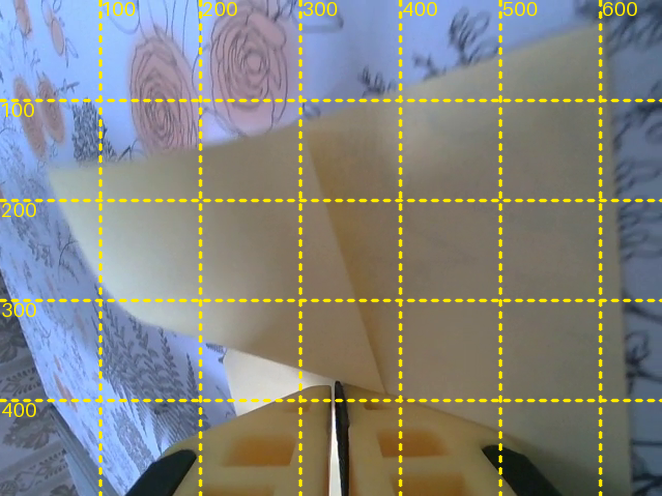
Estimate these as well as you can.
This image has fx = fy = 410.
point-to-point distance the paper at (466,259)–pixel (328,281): 29 millimeters.
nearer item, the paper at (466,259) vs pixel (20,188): The paper at (466,259).
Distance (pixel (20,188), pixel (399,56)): 309 millimeters.
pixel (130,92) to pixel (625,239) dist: 132 millimeters.
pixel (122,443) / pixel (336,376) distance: 272 millimeters.
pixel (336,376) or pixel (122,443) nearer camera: Pixel (336,376).
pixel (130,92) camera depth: 124 millimeters.
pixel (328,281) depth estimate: 82 millimeters.
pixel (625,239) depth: 48 millimeters.
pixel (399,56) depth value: 61 millimeters.
